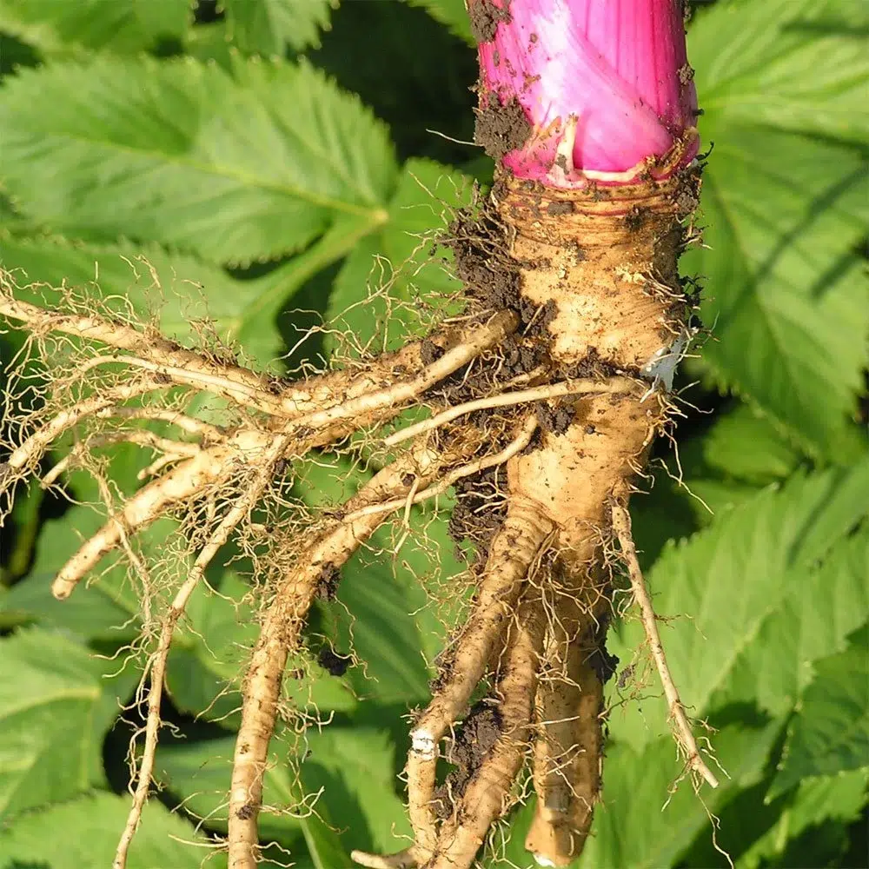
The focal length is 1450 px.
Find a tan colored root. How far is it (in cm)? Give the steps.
Location: (472, 654)
Endpoints: (414, 839), (532, 506)
Apparent span = sqrt((532 - 414)^2 + (839 - 506)^2) = 353 px
True span ≈ 8.0 cm
Distance from the camera = focal length * true span / apparent span = 1450 * 8.0 / 353 = 32.9 cm
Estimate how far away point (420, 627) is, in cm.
42.9
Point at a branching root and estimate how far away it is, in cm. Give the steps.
Location: (657, 646)
Endpoints: (615, 503), (706, 782)
Apparent span = sqrt((706 - 615)^2 + (782 - 503)^2) = 293 px
True span ≈ 6.6 cm
Distance from the camera = focal length * true span / apparent span = 1450 * 6.6 / 293 = 32.7 cm
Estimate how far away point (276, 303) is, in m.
0.445
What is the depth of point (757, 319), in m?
0.426
